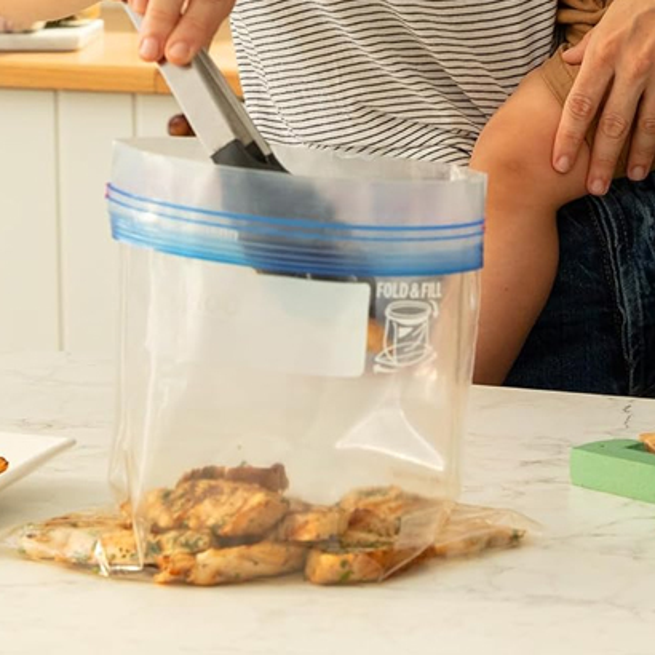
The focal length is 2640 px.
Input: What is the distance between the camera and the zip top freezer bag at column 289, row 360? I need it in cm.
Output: ~124.1 cm.
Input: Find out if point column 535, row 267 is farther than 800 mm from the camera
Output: Yep.
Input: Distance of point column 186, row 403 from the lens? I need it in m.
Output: ~1.263 m.
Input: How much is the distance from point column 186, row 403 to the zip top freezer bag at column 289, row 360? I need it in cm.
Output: ~5.8 cm.
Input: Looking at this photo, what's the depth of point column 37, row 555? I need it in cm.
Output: ~128.9 cm.
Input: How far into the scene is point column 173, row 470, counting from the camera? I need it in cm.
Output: ~127.2 cm.
